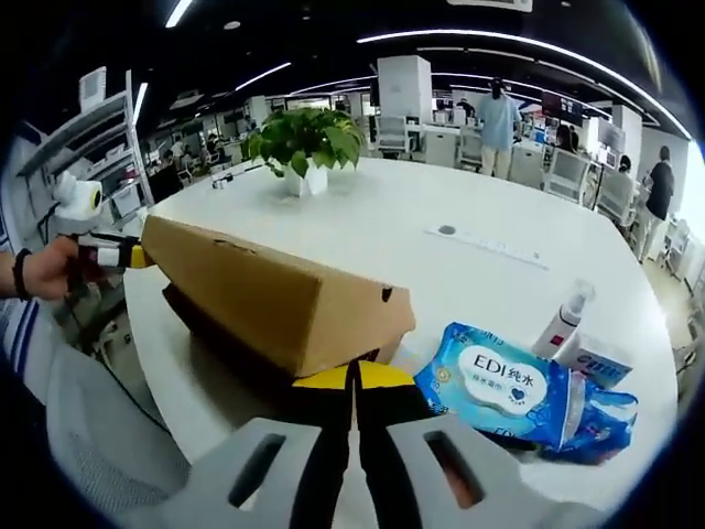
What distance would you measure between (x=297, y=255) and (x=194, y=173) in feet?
18.012

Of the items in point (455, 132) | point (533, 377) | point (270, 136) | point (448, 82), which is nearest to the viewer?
point (533, 377)

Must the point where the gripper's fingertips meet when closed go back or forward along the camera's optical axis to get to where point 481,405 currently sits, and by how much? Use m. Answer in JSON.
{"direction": "forward", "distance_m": 0.027}

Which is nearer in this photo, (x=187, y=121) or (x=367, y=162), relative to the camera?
(x=367, y=162)

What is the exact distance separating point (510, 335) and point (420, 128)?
10.934 ft

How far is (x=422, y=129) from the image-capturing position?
2804 millimetres

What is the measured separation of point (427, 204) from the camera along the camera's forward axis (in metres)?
0.593

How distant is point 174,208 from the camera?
0.899 metres

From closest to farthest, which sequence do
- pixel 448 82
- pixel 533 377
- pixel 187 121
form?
pixel 533 377 → pixel 187 121 → pixel 448 82

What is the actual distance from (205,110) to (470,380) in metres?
6.761

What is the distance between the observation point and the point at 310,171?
666mm

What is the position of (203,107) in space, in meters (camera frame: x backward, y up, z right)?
(-4.007, 3.879, -3.800)

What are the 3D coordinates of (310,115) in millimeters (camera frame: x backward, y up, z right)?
(-533, 393, -117)

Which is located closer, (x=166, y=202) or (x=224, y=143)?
(x=166, y=202)

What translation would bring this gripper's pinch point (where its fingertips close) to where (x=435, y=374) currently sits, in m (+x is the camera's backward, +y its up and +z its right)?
(-0.064, -0.052, 0.066)

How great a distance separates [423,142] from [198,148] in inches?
203.54

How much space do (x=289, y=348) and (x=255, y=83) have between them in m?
7.079

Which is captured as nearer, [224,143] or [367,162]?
[367,162]

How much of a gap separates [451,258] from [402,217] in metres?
0.182

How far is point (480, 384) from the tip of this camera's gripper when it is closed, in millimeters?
131

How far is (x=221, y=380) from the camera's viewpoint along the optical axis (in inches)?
9.19

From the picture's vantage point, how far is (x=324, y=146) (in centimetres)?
59.8

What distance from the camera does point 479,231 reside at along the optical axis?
1.527ft

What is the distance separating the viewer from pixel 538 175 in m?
1.884

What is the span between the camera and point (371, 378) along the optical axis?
91 millimetres

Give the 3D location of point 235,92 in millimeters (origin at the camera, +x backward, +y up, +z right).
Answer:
(-4368, 4472, -3133)

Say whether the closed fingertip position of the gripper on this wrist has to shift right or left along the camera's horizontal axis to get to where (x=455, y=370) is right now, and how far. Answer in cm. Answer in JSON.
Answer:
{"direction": "right", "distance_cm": 8.8}
